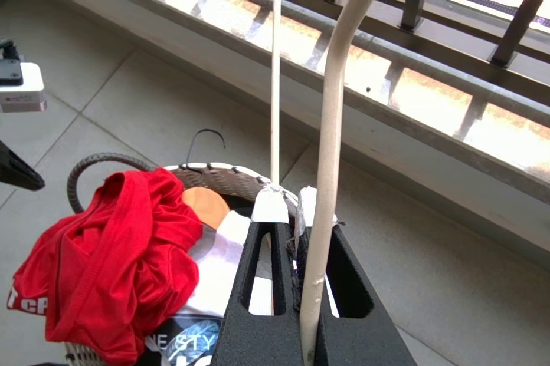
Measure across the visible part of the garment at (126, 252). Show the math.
True span ≈ 22.6 cm
Endpoints: (52, 341), (182, 187)
Span in pixels = √((182 − 52)² + (341 − 187)²) = 202 px
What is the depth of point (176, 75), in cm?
101.3
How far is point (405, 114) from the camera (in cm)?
54.4
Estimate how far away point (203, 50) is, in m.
0.793
